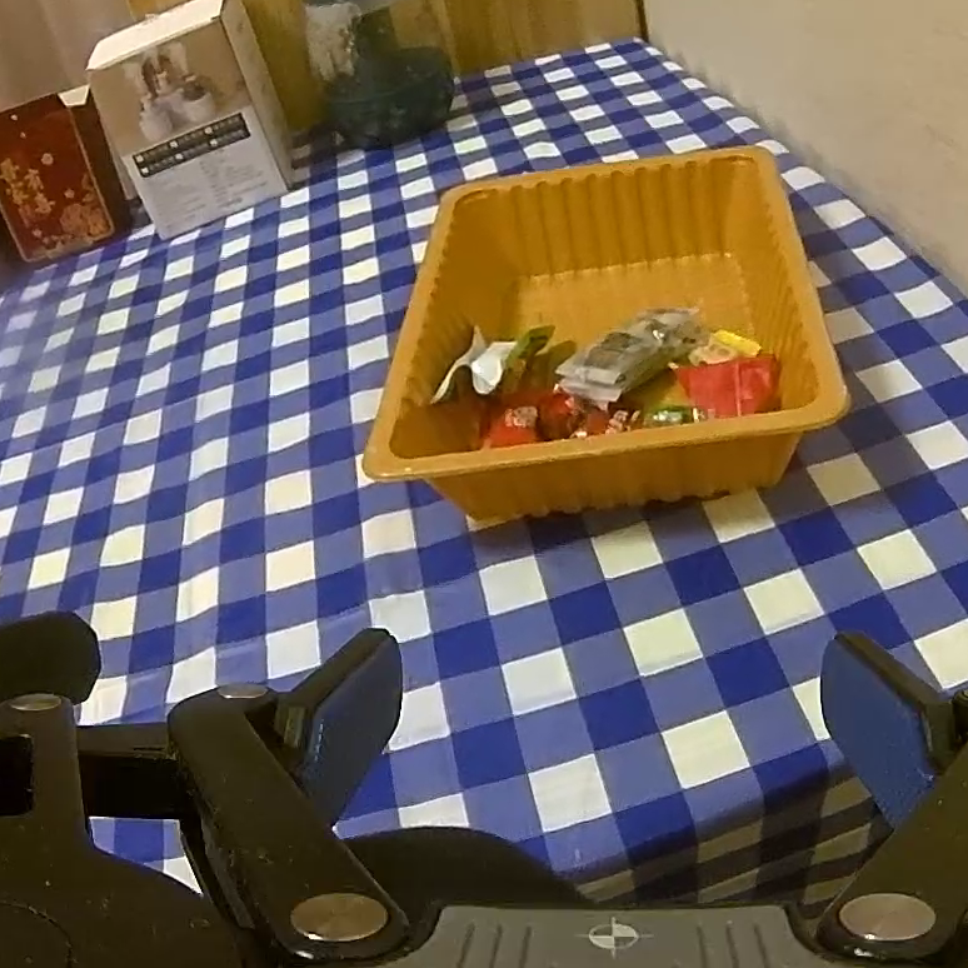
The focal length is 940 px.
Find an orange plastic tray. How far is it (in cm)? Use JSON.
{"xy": [791, 260], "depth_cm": 47.4}
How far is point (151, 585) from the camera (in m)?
0.465
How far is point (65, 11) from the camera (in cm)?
142.1
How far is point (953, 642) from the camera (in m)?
0.361
